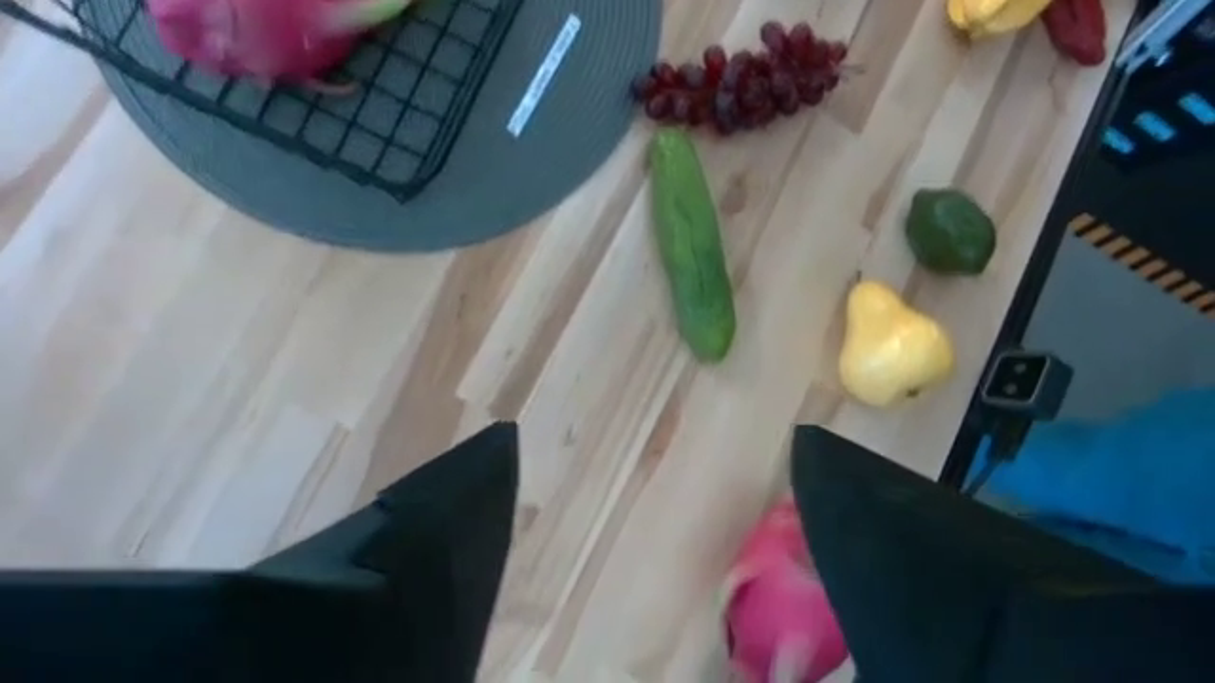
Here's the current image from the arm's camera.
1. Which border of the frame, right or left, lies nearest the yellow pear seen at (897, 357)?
Right
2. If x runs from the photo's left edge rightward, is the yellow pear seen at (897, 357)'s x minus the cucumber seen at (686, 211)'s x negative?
No
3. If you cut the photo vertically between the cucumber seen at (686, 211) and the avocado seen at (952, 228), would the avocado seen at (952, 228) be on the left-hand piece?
No
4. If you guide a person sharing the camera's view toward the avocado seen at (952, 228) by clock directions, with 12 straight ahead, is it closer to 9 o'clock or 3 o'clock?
3 o'clock
